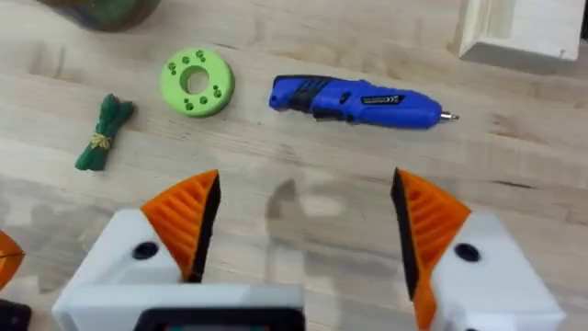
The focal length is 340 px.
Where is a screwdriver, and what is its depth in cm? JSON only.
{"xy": [354, 99], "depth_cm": 38.9}
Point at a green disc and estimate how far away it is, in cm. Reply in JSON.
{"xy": [197, 82], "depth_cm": 43.8}
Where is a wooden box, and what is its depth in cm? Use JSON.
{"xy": [524, 33], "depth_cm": 38.2}
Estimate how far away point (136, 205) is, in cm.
43.0
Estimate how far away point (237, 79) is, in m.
0.440
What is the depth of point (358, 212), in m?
0.418
